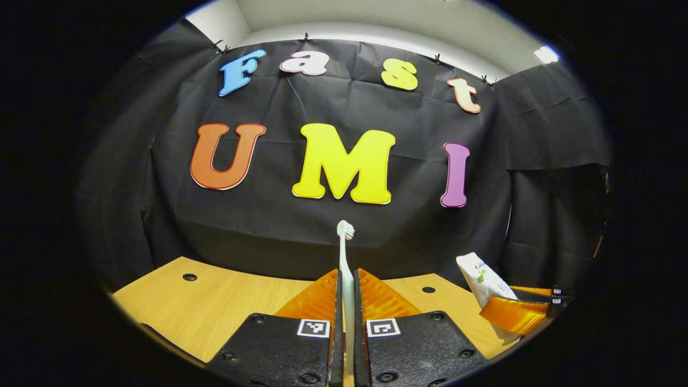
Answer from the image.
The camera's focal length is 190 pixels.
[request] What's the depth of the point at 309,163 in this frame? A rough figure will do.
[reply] Roughly 22 inches from the viewpoint.
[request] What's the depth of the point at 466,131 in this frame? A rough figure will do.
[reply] Roughly 25 inches from the viewpoint.
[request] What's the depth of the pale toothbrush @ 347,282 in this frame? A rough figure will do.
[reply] Roughly 5 inches from the viewpoint.
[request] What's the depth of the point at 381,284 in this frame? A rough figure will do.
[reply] Roughly 4 inches from the viewpoint.
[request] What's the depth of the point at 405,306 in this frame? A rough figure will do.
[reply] Roughly 3 inches from the viewpoint.
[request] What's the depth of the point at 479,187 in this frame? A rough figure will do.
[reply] Roughly 24 inches from the viewpoint.
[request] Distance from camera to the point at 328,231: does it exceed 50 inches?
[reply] no
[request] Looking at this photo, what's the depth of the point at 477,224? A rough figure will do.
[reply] Maybe 24 inches.
